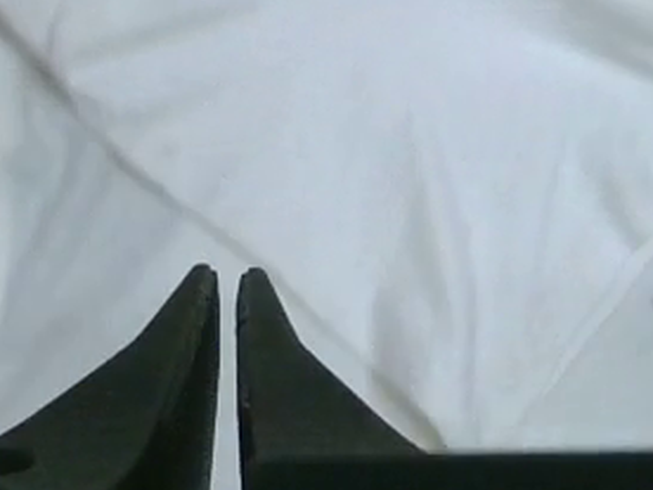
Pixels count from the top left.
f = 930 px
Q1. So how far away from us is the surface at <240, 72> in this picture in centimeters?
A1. 29.1 centimeters

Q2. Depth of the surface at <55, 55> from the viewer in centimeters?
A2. 26.8 centimeters

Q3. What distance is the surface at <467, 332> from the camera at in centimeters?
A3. 32.0 centimeters

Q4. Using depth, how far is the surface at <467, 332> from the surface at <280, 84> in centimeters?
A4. 10.5 centimeters

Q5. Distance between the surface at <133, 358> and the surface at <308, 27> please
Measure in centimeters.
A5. 21.5 centimeters

